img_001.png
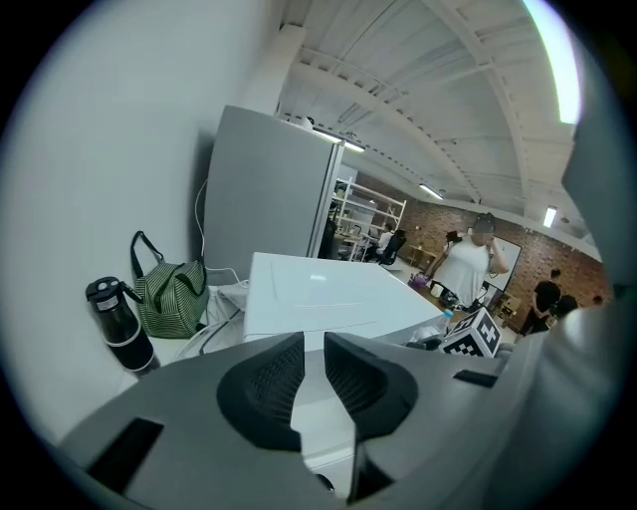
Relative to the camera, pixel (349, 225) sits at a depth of 3.81 m.
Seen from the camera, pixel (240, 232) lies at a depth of 0.61 m.
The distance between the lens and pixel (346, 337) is 0.09 m.
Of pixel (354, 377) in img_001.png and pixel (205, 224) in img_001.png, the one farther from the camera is pixel (205, 224) in img_001.png.
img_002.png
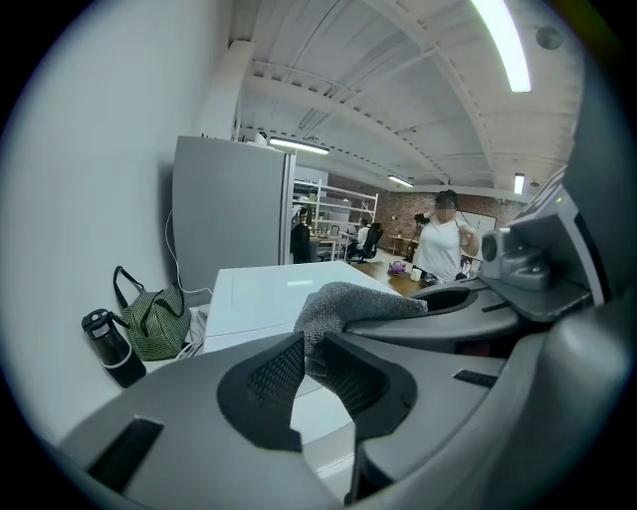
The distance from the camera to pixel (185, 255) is 0.54 m.
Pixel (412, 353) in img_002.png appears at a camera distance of 0.06 m.
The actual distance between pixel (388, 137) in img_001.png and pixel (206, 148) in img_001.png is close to 2.87 m.
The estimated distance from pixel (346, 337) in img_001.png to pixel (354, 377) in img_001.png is 0.03 m.
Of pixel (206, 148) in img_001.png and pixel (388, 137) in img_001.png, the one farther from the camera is pixel (388, 137) in img_001.png.
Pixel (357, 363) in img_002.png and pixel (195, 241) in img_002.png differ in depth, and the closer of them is pixel (357, 363) in img_002.png.
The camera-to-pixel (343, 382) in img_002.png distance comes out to 0.08 m.
